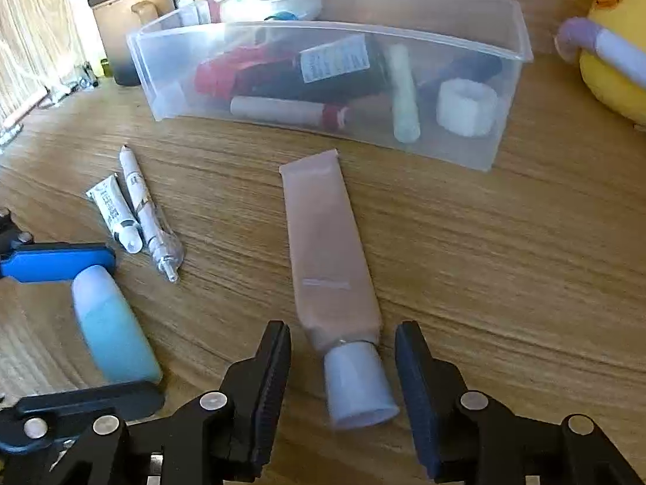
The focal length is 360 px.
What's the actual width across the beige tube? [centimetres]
~3.0 centimeters
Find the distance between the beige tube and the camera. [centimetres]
~14.4 centimeters
